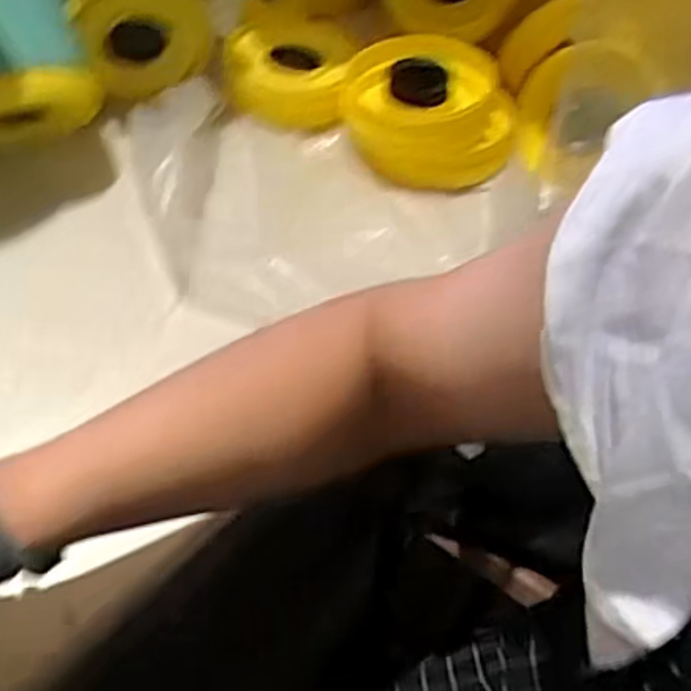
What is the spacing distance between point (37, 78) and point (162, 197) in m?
0.139

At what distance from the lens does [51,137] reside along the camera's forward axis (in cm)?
85.0

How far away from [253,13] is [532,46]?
0.327 metres

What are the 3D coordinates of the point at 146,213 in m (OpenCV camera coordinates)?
(-0.166, -0.110, 0.763)

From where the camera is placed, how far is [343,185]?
89.3cm

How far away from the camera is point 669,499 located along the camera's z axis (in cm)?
27.7

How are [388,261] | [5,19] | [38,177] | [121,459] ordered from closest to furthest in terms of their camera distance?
1. [121,459]
2. [388,261]
3. [38,177]
4. [5,19]

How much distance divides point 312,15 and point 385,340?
2.686 ft

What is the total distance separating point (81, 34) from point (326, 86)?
24.6 cm

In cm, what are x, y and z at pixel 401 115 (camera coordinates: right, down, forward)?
(5.0, -21.0, 84.7)

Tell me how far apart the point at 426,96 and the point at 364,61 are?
85mm

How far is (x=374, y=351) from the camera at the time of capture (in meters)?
0.453

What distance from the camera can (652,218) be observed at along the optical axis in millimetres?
279

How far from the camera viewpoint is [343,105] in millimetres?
941

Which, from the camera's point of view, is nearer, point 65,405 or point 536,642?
point 536,642

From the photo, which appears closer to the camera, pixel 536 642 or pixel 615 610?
pixel 615 610

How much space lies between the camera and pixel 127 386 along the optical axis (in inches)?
27.74

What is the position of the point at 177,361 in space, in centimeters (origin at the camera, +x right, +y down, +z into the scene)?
(-13.2, 1.2, 71.4)

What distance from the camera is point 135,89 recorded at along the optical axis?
3.027ft

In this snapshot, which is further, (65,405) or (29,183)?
(29,183)

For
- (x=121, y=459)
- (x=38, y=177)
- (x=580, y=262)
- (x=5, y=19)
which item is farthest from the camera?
(x=5, y=19)

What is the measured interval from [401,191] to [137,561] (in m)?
0.469

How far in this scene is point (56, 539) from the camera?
422mm
